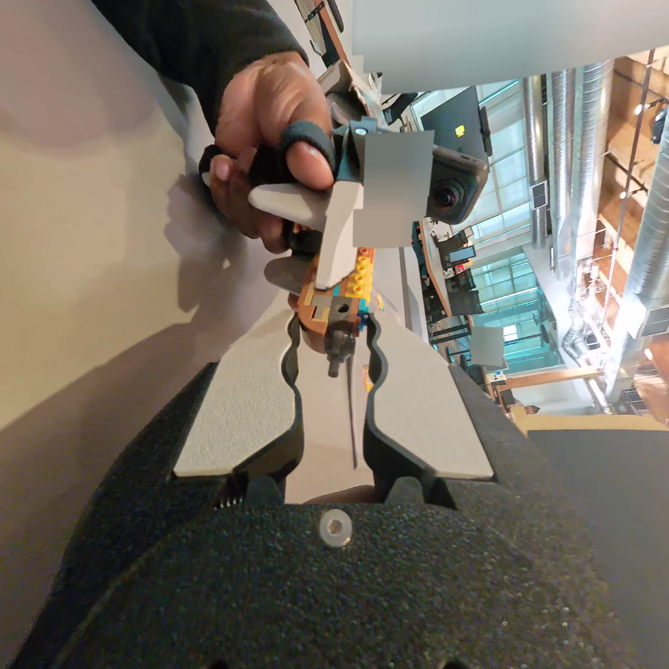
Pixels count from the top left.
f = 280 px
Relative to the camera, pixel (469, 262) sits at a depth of 4927 mm.
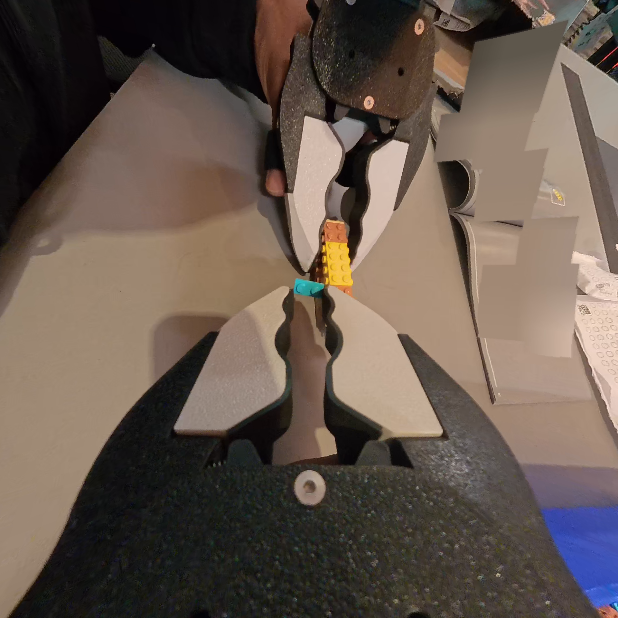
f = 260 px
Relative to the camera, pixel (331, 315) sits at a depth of 104 mm.
